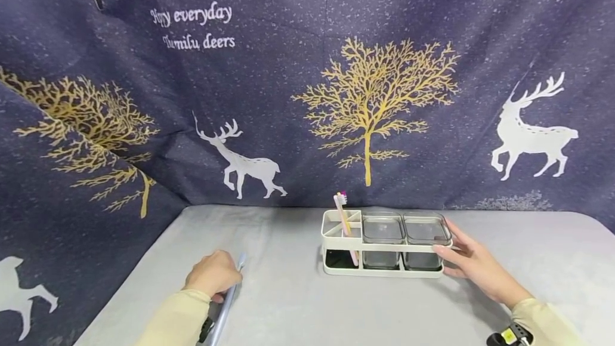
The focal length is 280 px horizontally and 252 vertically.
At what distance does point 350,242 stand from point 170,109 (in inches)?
17.44

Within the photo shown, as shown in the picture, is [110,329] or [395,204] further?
[395,204]

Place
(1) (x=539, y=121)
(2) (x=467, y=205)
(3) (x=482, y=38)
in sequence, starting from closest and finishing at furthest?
(3) (x=482, y=38) < (1) (x=539, y=121) < (2) (x=467, y=205)

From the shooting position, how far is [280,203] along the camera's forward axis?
0.70 metres

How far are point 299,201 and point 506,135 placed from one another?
0.48 metres

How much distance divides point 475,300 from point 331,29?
1.777 feet

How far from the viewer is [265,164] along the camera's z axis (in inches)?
23.56

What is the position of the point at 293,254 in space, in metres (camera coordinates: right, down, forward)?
(-0.028, 0.189, 0.597)

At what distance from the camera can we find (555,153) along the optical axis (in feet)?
1.76

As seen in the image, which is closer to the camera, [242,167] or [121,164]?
[121,164]

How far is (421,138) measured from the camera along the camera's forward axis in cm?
52.9

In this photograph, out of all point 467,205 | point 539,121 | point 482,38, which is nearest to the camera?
point 482,38

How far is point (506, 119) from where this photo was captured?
20.20 inches

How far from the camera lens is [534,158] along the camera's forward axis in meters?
0.55

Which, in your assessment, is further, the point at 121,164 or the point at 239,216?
the point at 239,216

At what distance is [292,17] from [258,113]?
0.18 metres

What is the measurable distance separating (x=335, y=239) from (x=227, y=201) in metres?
0.34

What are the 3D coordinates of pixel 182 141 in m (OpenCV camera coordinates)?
(-0.268, -0.076, 0.620)

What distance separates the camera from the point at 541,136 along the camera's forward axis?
517mm

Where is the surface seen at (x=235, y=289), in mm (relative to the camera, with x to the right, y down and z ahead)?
(-131, 237, 535)

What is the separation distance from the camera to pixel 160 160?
61.2cm

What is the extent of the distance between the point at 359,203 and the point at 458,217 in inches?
9.06

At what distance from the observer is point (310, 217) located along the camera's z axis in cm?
68.9
